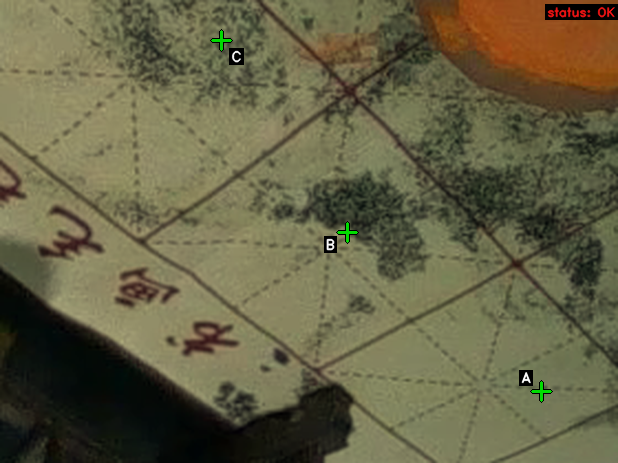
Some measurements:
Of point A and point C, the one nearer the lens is point C.
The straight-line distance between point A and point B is 12.2 centimeters.
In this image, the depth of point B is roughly 32.1 centimeters.
